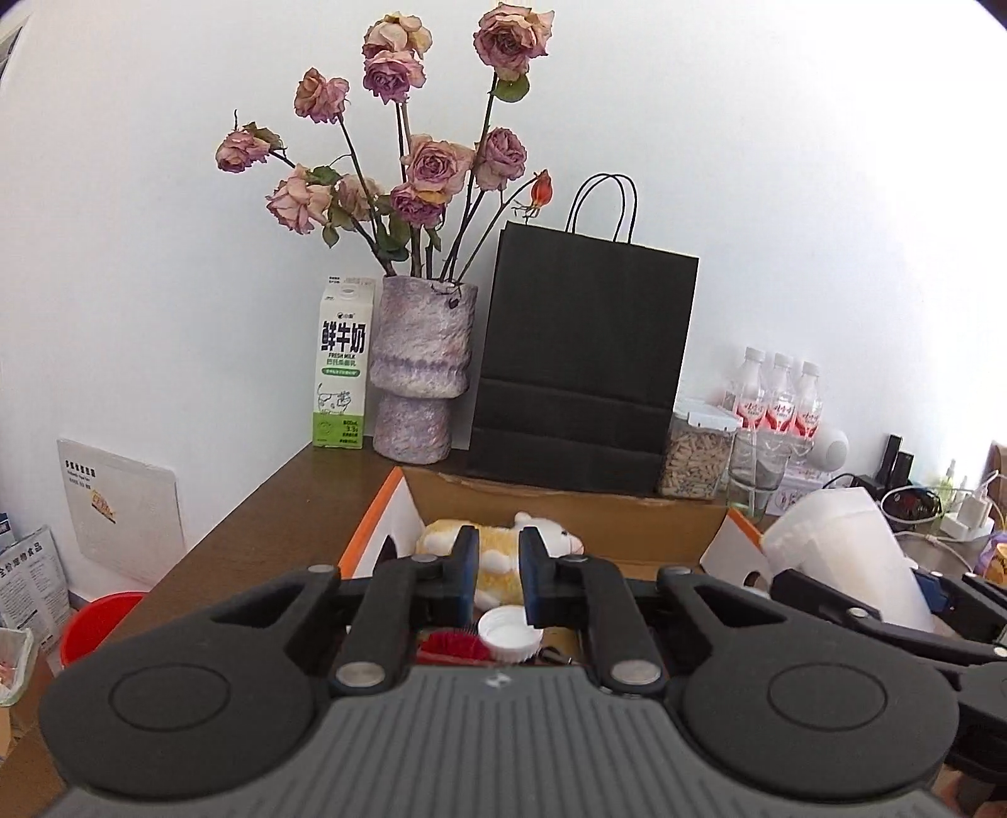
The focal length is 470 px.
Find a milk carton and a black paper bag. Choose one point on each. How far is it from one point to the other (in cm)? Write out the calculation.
Milk carton: pixel (347, 302), depth ~ 58.4 cm
Black paper bag: pixel (589, 319), depth ~ 57.1 cm
Gap in the image plane ~ 31.3 cm
Depth gap = 58.4 - 57.1 = 1.3 cm
Total distance = sqrt(gap in the image plane**2 + depth gap**2) = sqrt(31.3**2 + 1.3**2) = 31.3 cm
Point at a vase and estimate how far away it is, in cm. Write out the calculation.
Pixel: (421, 350)
Edge pixels: (370, 366), (468, 375)
Span in the image = sqrt((468 - 370)**2 + (375 - 366)**2) = 98 px
Actual span ~ 13.0 cm
Distance = focal length * actual span / span in the image = 470 * 13.0 / 98 = 62.3 cm
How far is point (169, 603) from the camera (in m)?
0.270
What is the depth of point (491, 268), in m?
0.645
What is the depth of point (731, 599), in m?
0.080
